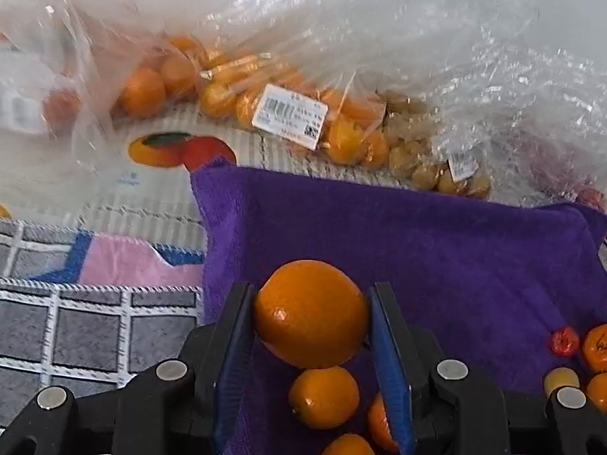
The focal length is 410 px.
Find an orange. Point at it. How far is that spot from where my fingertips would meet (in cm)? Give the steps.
Where the fingertips would meet: pixel (308, 295), depth ≈ 13.1 cm
Orange: pixel (311, 314), depth ≈ 10.3 cm
Ahead = object depth - fingertip depth = 10.3 - 13.1 = -2.8 cm
Right of the fingertips ≈ 0.1 cm
Down from the fingertips ≈ -0.2 cm
Total distance = √(ahead² + right² + down²) = √((-2.8)² + 0.1² + (-0.2)²) = 2.8 cm
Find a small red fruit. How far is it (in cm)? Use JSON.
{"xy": [564, 341], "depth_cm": 24.8}
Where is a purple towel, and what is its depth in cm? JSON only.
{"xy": [487, 275], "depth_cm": 29.1}
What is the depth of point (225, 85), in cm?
32.0
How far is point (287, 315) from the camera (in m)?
0.103
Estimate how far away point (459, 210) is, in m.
0.298
